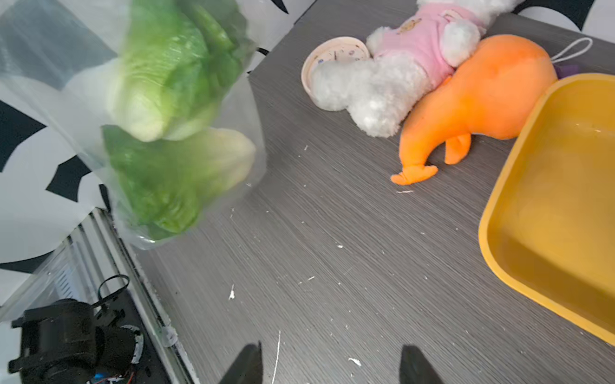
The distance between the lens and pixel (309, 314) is 41.9 cm.
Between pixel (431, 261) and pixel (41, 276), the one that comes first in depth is pixel (431, 261).
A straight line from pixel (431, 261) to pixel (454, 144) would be 14.2 cm long.
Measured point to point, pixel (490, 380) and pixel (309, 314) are 21.8 cm apart.
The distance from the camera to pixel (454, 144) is 38.0 cm.
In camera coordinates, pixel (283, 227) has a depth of 48.5 cm.
